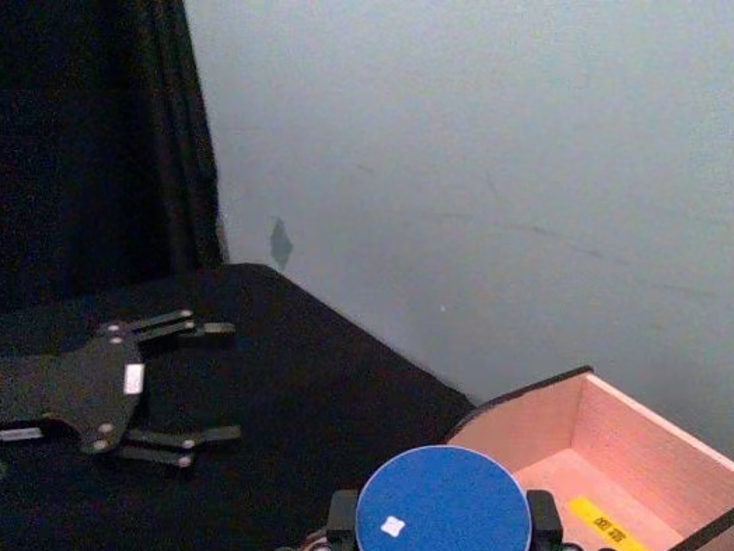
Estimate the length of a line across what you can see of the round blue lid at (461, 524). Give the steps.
True span: about 4.6 cm
Endpoints: (356, 524), (530, 524)
Span in the image = 530 - 356 = 174 px
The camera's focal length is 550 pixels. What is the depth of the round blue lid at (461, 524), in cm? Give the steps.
Depth = focal length * true span / span in the image = 550 * 4.6 / 174 = 14.5 cm
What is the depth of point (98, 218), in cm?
83.1
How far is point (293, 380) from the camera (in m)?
0.554
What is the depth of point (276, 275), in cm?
78.8
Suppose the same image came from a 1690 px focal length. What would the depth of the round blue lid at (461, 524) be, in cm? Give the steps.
Depth = focal length * true span / span in the image = 1690 * 4.6 / 174 = 44.7 cm
